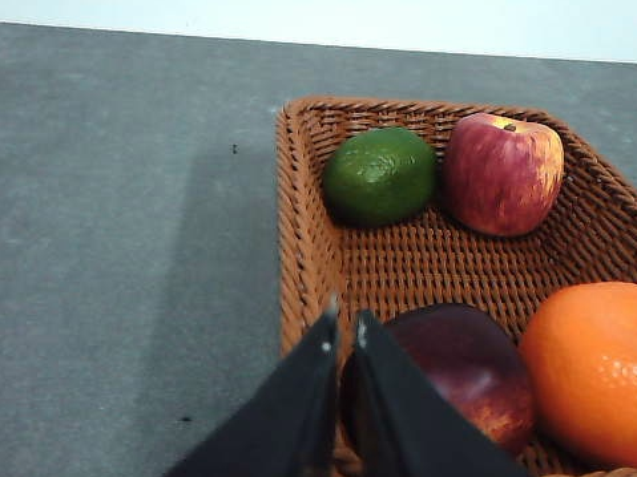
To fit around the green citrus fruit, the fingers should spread 6.9 centimetres.
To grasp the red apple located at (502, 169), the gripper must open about 6.7 centimetres.
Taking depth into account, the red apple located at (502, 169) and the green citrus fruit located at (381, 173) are 6.8 centimetres apart.
